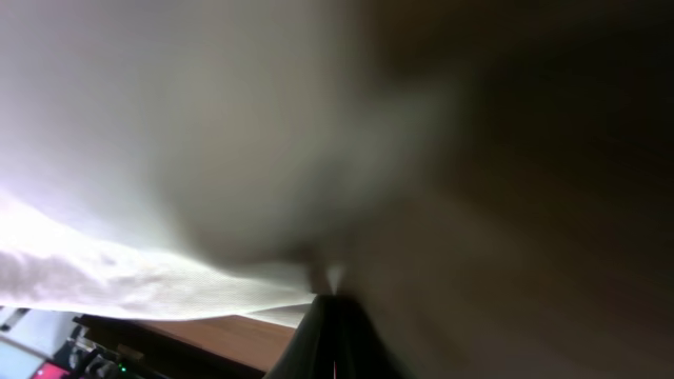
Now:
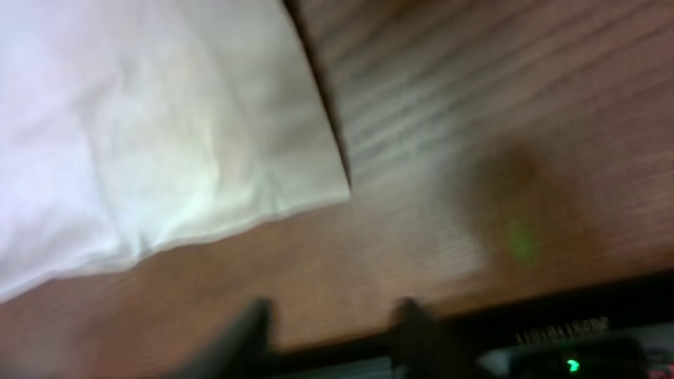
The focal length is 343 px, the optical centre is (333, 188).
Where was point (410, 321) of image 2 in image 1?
on the gripper
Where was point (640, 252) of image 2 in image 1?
out of view
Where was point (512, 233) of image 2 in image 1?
out of view
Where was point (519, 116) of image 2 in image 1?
out of view
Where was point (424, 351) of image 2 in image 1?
on the gripper
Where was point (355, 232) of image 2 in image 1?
out of view
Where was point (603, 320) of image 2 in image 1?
moved
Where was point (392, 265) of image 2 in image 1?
out of view
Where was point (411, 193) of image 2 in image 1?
out of view
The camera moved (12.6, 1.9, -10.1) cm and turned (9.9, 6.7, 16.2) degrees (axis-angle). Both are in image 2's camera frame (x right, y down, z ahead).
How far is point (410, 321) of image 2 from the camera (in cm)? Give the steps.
Match in image 1: it moves with the camera, so can't triangulate
Depth by eye ≈ 7.6 cm
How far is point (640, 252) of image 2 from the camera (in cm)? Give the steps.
Match in image 1: out of view, so can't triangulate
Depth by eye ≈ 17.0 cm
